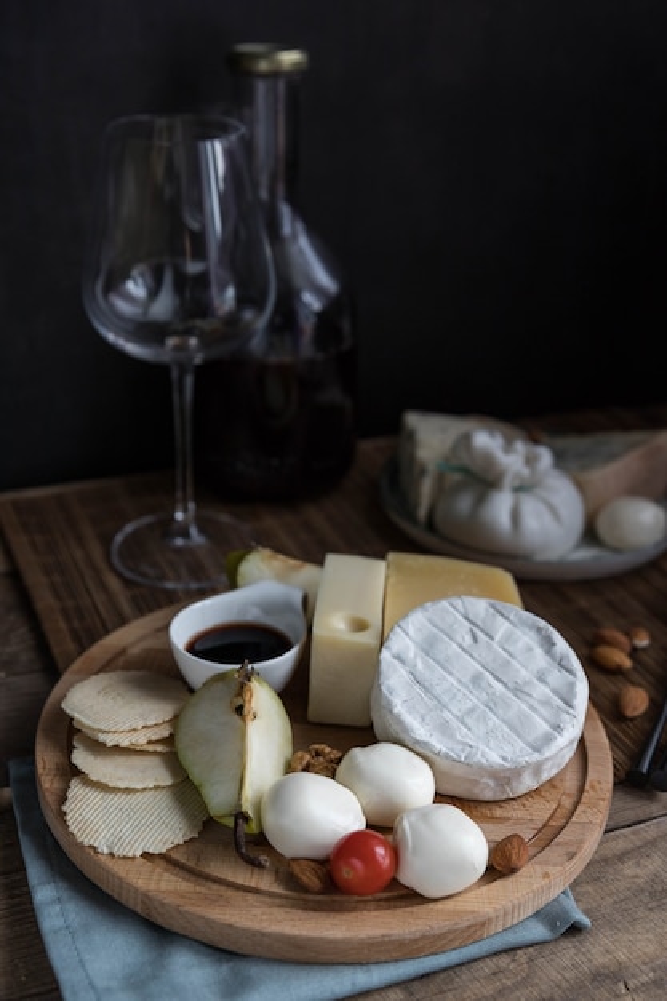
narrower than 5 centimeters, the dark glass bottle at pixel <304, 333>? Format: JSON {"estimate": false}
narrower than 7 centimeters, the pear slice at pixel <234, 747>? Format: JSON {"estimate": true}
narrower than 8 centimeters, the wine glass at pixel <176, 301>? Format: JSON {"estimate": false}
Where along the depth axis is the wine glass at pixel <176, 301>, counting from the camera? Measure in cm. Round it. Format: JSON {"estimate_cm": 112}
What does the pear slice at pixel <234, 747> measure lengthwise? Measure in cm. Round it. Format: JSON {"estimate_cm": 9}
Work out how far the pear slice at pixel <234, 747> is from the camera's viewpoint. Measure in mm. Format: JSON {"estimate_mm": 912}
